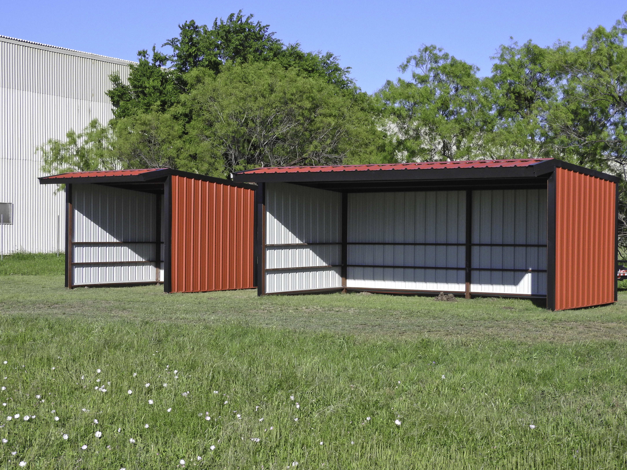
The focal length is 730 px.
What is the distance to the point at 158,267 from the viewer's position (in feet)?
67.3

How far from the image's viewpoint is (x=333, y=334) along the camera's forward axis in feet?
29.1

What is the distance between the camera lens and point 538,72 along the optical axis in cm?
3615

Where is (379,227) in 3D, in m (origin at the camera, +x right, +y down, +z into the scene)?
(1.59, -0.18, 17.65)

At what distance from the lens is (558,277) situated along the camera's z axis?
13.0m

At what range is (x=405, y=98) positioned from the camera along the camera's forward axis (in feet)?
118

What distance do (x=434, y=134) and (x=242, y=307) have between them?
24.6 meters

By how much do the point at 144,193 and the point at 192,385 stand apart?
14.8 m

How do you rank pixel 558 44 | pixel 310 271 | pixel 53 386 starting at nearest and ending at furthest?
pixel 53 386 < pixel 310 271 < pixel 558 44

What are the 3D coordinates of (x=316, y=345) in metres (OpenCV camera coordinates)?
(0.03, 1.19, 7.90)

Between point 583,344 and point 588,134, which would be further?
point 588,134

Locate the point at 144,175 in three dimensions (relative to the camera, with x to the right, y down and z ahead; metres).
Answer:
(-3.69, -1.30, 16.01)

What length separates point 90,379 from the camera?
6.09 m

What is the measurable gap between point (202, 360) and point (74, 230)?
12467 millimetres

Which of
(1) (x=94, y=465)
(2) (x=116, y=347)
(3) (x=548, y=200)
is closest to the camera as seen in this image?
(1) (x=94, y=465)

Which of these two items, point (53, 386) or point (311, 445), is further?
point (53, 386)

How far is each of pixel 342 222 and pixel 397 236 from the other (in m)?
1.43

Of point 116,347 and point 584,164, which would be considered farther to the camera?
point 584,164

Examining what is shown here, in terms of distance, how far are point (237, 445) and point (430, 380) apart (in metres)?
2.20

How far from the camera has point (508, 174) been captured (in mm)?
13075

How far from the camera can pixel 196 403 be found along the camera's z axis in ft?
18.0

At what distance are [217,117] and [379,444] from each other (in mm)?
26231

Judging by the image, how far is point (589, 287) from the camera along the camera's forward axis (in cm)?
1402
